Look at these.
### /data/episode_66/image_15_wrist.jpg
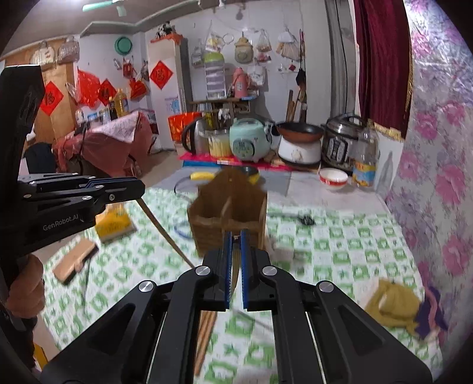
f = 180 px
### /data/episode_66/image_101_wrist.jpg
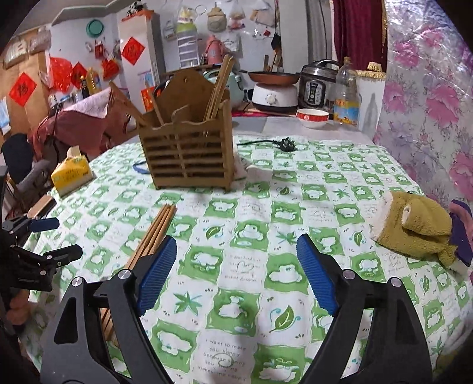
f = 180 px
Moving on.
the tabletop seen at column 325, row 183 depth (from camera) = 28.6 cm.
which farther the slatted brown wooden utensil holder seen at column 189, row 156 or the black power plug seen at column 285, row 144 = The black power plug.
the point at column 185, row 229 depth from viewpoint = 22.7 cm.
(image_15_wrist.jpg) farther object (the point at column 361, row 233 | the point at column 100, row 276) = The point at column 361, row 233.
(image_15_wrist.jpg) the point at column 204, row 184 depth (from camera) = 36.7 cm.
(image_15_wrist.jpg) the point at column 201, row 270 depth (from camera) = 8.0 cm.
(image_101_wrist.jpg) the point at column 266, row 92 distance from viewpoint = 72.7 cm.
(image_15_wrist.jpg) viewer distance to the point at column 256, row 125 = 88.5 cm.
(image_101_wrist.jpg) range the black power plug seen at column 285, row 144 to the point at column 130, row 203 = 34.9 cm.
